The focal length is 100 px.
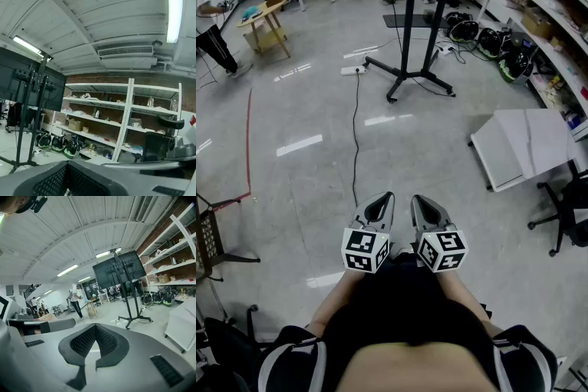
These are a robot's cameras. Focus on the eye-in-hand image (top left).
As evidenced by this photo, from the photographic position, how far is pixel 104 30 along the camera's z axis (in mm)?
2033

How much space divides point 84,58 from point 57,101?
213.9 centimetres

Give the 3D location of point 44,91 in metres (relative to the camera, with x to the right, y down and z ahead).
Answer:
(-0.745, -0.122, 1.216)

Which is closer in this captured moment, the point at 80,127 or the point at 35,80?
the point at 35,80

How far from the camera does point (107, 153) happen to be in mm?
2167

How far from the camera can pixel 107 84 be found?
7.673 ft

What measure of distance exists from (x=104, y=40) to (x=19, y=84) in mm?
2012

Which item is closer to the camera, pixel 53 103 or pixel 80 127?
pixel 53 103

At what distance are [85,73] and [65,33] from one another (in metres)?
1.530

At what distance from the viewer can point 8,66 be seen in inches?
35.41

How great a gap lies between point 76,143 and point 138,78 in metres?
2.359

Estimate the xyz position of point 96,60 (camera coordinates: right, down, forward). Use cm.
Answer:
(-0.3, -122.2, 313.8)

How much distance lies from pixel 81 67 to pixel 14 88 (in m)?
2.957

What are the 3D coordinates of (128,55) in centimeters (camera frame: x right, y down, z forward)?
(77.5, -103.7, 242.0)

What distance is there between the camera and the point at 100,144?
8.427 ft

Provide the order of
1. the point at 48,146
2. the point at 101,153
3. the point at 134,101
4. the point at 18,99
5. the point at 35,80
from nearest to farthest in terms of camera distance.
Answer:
the point at 18,99 < the point at 35,80 < the point at 48,146 < the point at 101,153 < the point at 134,101

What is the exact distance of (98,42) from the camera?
2.180 meters

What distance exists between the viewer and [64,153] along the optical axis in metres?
1.901

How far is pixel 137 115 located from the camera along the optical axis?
251.8 cm

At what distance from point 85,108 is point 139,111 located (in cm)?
156.2

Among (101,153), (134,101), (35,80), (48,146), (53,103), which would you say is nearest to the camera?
(35,80)

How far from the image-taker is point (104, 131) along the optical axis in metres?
2.702

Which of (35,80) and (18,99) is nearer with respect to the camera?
(18,99)
